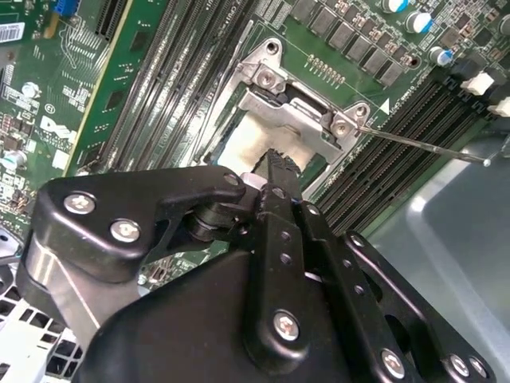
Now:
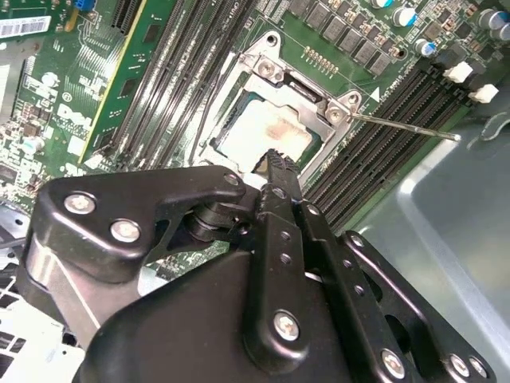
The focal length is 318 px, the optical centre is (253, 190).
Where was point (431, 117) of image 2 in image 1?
[445, 131]
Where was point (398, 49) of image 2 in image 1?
[411, 58]
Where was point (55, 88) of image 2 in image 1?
[36, 99]
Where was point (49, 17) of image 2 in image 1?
[22, 24]
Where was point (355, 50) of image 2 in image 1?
[363, 59]
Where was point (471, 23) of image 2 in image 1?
[492, 29]
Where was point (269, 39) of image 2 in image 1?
[270, 46]
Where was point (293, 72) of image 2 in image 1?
[296, 82]
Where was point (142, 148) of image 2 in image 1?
[132, 163]
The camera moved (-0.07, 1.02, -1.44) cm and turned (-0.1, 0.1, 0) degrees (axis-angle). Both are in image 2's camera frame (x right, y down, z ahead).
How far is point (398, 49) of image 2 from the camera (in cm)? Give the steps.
Same point in image 1: (411, 58)
Lens distortion: small
With the camera's turn undone = (411, 58) rotated by (0.1, -0.1, 0) degrees = (410, 57)
Parallax in x = 410 − 398 = 12 px
Pixels from centre = 410 − 253 = 157 px
Depth = (focal length × move right − pixels from centre × move ahead) / parallax = (318 × (-0.07) − 157 × (-1.44)) / 12 = (-22.26 − (-226.08)) / 12 = 203.82 / 12 = 17.0 cm
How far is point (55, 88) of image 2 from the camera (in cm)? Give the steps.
Same point in image 1: (36, 99)
Lens distortion: small
With the camera's turn undone = (36, 99) rotated by (0.1, -0.1, 0) degrees = (35, 98)
Parallax in x = 35 − 55 = -20 px
Pixels from centre = 35 − 253 = -218 px
Depth = (focal length × move right − pixels from centre × move ahead) / parallax = (318 × (-0.07) − (-218) × (-1.44)) / (-20) = (-22.26 − 313.92) / (-20) = -336.18 / (-20) = 16.8 cm
